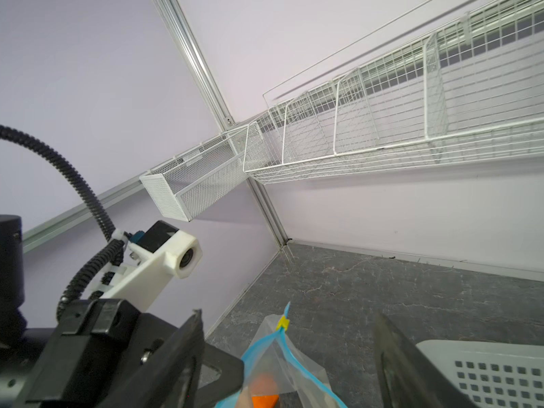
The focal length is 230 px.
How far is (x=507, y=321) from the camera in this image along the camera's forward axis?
1.057ft

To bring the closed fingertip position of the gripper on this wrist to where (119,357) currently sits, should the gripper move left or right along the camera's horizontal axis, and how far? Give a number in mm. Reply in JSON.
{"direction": "left", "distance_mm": 102}

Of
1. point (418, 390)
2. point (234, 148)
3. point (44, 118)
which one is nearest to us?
point (418, 390)

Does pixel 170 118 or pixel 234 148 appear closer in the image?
pixel 170 118

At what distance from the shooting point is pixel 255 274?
77.9cm

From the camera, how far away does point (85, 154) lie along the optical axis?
0.491m

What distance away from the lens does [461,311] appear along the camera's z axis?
363 millimetres

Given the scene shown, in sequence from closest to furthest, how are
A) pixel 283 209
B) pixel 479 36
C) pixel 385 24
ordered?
pixel 479 36 < pixel 385 24 < pixel 283 209

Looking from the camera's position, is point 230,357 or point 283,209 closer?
point 230,357

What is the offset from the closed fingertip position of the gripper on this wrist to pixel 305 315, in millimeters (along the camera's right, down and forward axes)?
(70, 180, 411)

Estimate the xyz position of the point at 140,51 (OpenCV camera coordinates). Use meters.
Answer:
(-0.309, -0.338, 0.554)

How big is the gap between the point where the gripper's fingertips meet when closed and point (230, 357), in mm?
96

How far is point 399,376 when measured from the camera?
0.076 m

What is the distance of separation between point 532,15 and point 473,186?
0.753ft

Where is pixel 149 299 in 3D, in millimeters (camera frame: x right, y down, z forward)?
(-102, 75, 205)

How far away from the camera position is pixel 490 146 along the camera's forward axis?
217mm

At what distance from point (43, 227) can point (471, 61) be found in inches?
28.39

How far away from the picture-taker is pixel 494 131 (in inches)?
7.73

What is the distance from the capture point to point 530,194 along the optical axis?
1.074ft

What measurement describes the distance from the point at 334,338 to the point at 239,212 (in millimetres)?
432

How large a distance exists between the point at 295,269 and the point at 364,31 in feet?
1.736

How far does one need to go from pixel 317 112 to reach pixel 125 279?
42.2cm

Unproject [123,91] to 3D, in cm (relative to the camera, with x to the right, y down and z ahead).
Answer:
(-33.2, -23.8, 53.3)

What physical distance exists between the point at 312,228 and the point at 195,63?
21.64 inches

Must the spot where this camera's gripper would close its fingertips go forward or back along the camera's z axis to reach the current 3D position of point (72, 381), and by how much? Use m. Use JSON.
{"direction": "forward", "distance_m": 0.034}

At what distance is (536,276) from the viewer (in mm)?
349

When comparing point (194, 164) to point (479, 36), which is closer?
point (479, 36)
